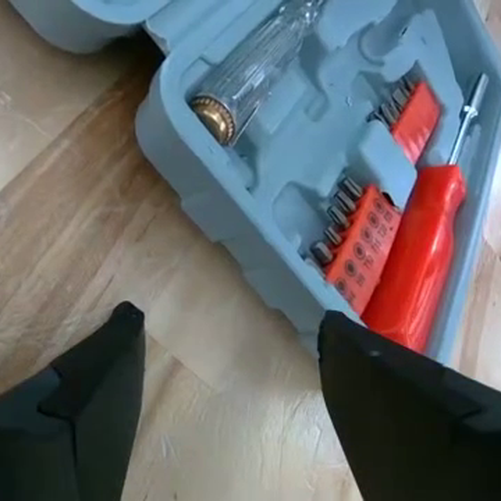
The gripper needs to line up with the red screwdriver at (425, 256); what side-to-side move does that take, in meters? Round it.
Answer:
Probably 0.06 m to the right.
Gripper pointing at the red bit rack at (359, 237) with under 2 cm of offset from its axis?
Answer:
no
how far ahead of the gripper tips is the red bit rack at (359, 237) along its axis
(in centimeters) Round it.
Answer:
3 cm along the approach axis.
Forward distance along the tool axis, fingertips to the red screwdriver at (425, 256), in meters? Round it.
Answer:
The red screwdriver at (425, 256): 0.04 m.
